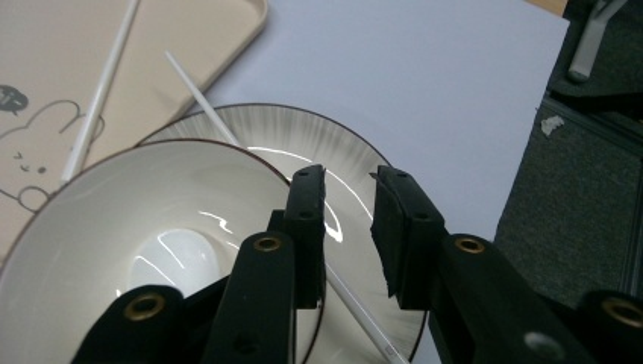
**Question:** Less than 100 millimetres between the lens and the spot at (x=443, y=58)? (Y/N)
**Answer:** N

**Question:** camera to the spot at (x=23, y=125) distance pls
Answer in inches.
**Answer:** 9 inches

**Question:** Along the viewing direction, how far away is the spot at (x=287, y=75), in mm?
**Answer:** 254 millimetres

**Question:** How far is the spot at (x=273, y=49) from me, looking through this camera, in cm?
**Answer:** 26 centimetres

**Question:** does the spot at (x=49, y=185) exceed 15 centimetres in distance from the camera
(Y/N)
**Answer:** Y

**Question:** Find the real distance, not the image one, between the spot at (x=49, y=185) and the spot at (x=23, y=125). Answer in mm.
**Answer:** 53 millimetres

